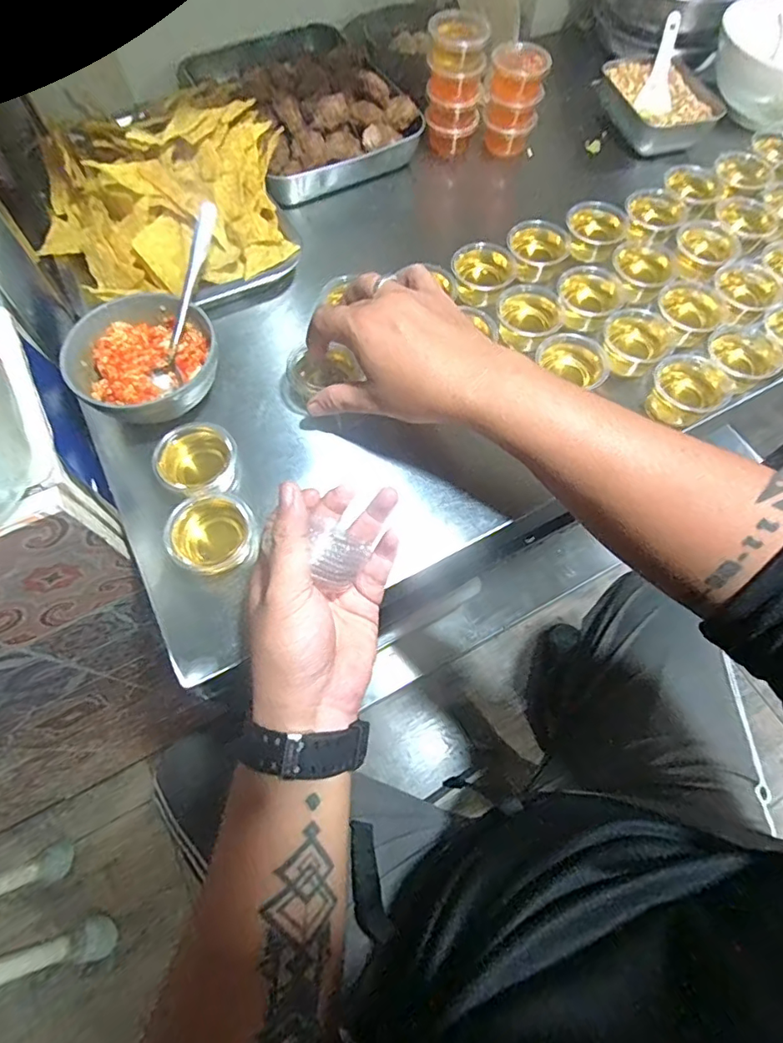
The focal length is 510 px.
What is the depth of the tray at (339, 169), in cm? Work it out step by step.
Endpoints: (177, 71), (423, 129)
True span: about 28.6 cm
Span in pixels = sqrt((423 - 177)^2 + (129 - 71)^2) = 253 px
Distance from the camera = focal length * true span / span in pixels = 510 * 28.6 / 253 = 57.7 cm
